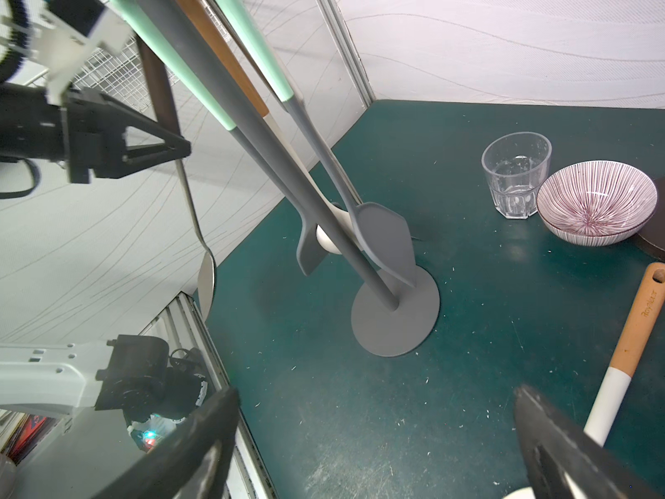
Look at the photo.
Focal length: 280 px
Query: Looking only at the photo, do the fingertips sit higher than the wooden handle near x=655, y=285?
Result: no
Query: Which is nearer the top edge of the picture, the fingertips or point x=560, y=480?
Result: the fingertips
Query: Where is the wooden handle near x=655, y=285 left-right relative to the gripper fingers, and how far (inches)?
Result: right 11.3
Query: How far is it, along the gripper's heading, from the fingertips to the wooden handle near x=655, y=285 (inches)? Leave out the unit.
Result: 7.1
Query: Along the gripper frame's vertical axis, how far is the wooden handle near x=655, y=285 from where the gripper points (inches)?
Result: down 3.0
